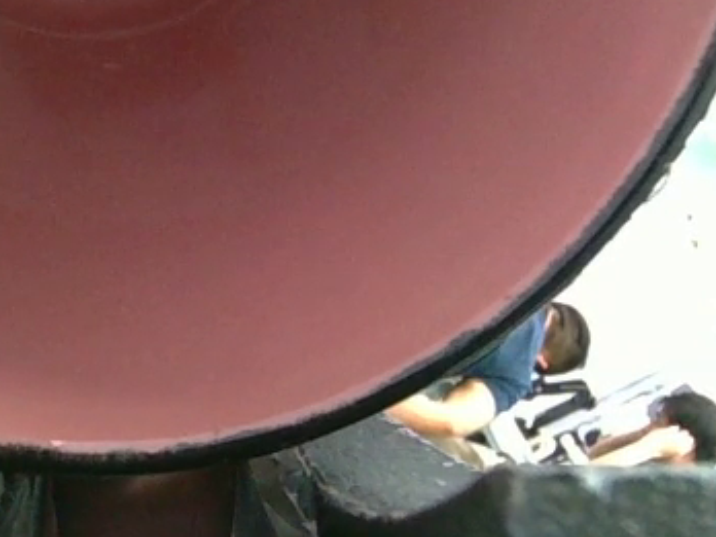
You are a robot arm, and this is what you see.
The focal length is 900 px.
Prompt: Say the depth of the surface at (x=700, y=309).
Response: About 3475 mm

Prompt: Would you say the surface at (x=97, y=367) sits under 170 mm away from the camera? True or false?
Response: True

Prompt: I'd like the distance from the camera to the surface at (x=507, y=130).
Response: About 89 mm

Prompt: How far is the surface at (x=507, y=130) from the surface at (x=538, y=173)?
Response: About 7 mm

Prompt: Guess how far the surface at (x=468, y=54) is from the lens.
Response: About 96 mm

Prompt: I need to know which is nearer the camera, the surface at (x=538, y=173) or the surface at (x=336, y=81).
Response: The surface at (x=538, y=173)

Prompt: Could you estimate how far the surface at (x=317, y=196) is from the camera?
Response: About 97 mm

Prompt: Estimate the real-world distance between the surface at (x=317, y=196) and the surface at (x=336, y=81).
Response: About 18 mm

